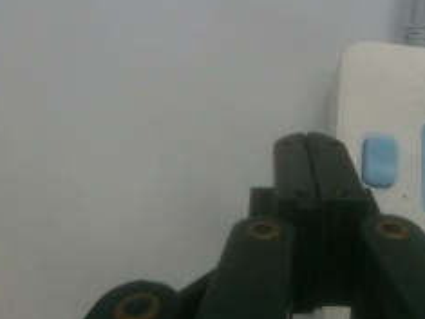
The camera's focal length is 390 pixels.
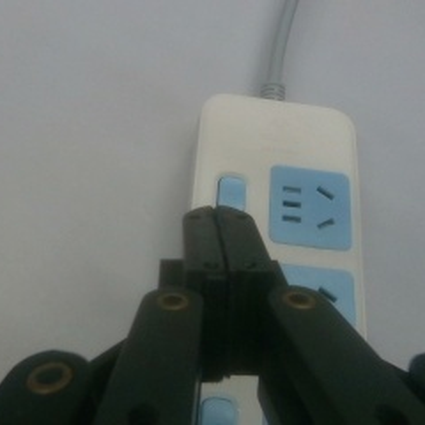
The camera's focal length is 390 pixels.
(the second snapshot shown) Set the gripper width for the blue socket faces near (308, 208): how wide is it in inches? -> 1.3
